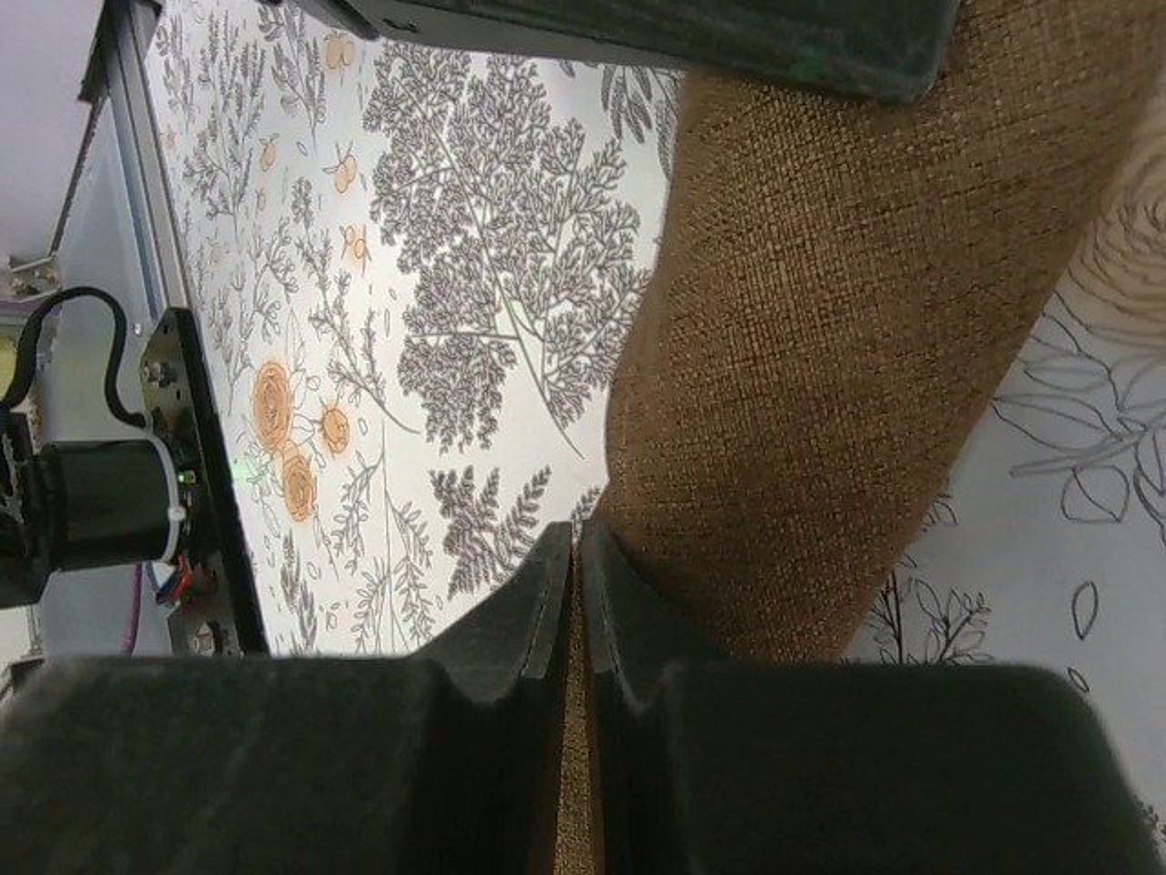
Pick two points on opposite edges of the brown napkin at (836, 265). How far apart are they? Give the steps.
Actual size ≈ 5.9 cm
Endpoints: (675, 177), (1011, 361)
Apparent size = √((1011 − 675)² + (361 − 177)²) = 383 px
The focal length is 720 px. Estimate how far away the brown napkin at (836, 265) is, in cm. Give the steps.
Depth = focal length × actual size / apparent size = 720 × 5.9 / 383 = 11.1 cm
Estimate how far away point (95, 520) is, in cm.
32.1
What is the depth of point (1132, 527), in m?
0.106
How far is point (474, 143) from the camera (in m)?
0.208
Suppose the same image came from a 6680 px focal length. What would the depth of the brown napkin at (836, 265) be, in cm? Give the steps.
Depth = focal length × actual size / apparent size = 6680 × 5.9 / 383 = 102.9 cm
